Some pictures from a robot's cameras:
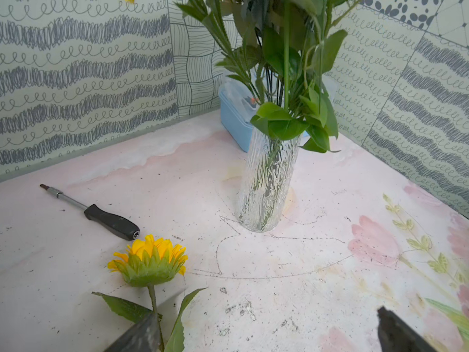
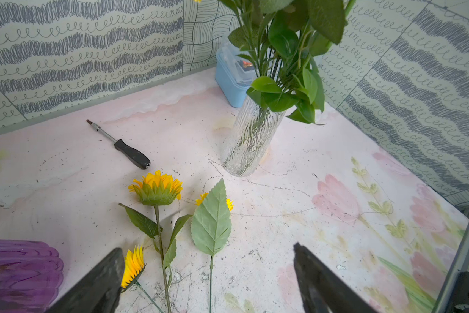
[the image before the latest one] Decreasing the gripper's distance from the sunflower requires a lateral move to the left.
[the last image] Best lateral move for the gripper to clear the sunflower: right.
